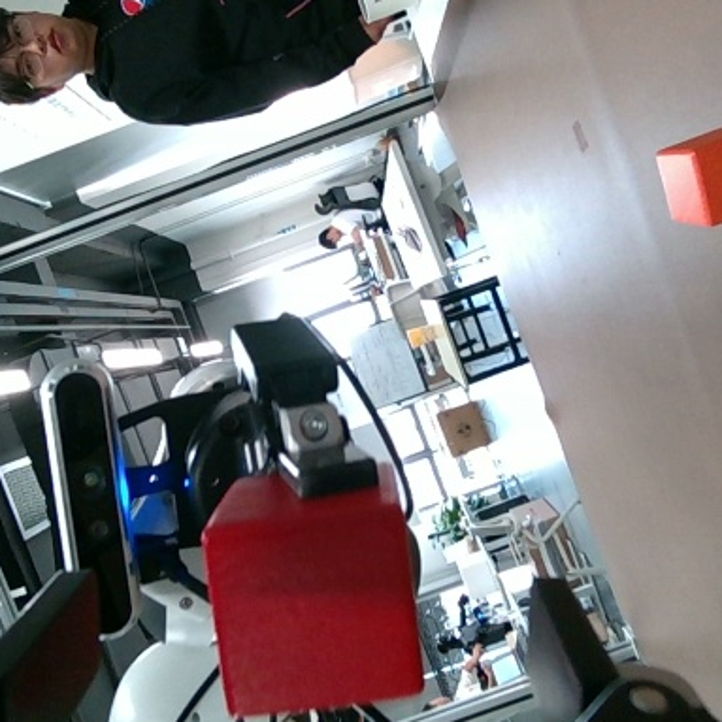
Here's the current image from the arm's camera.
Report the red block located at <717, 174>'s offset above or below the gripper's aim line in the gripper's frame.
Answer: You'd move 11.9 centimetres up.
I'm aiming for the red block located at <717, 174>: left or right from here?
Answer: Looks like right.
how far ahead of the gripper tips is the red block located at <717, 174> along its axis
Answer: 28.6 centimetres along the approach axis.
